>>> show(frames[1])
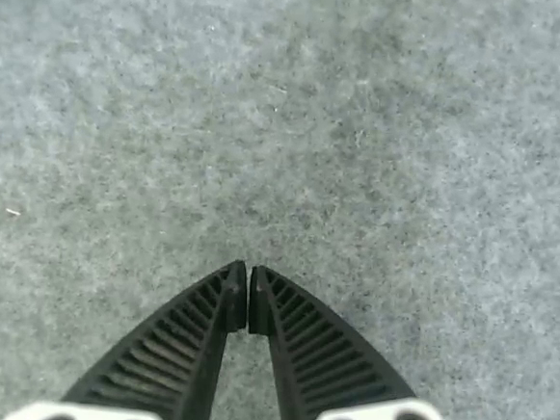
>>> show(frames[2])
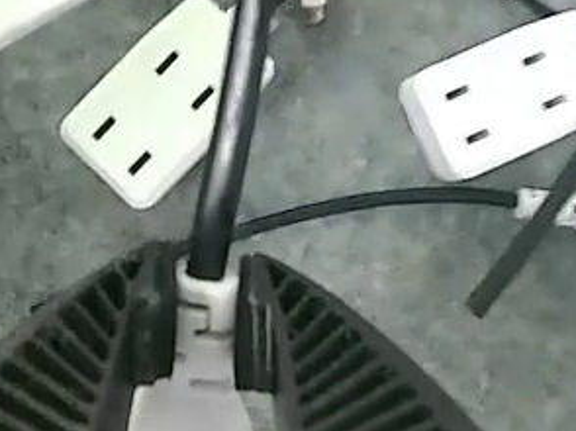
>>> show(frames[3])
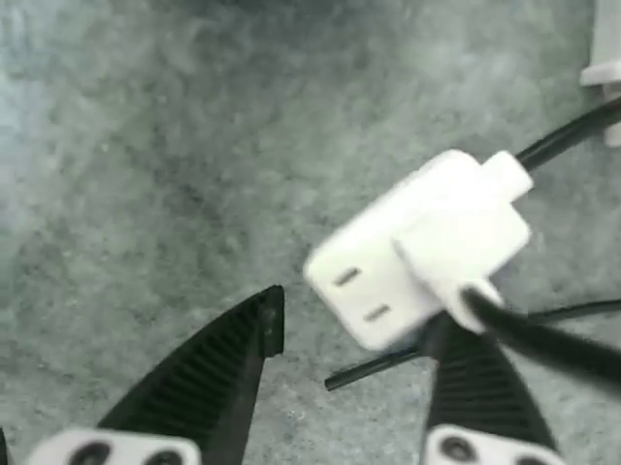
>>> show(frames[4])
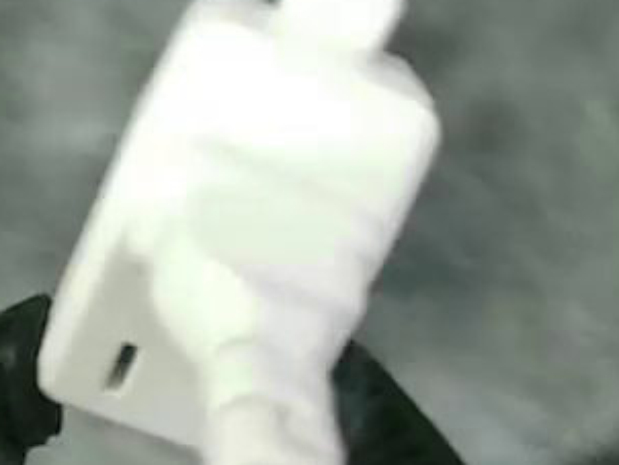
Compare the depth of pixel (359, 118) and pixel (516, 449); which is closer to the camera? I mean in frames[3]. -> pixel (516, 449)
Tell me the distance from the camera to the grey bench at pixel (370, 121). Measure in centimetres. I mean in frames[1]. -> 14.2
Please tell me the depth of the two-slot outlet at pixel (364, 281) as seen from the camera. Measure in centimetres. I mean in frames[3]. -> 10.7
